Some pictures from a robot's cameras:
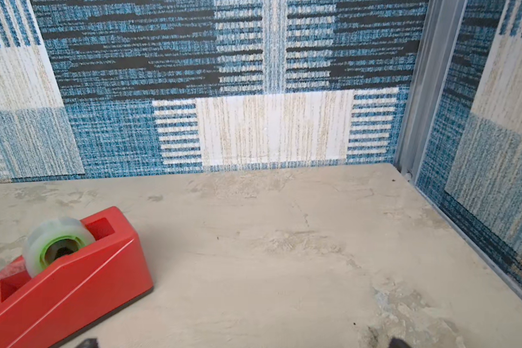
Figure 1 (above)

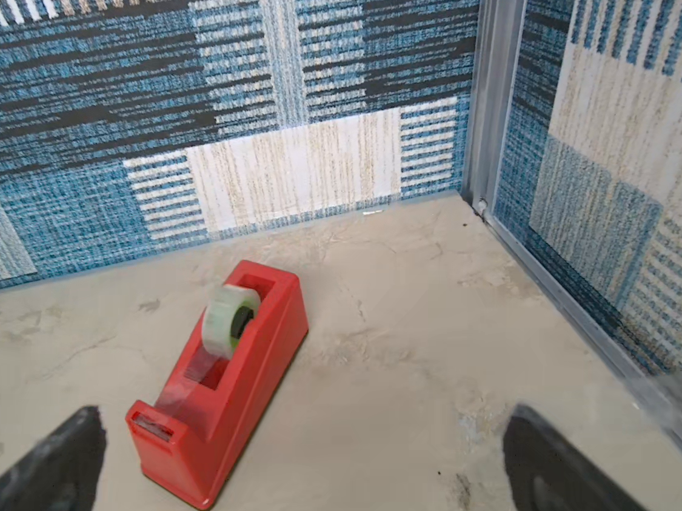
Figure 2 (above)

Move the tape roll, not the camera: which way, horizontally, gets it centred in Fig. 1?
right

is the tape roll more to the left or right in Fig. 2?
left

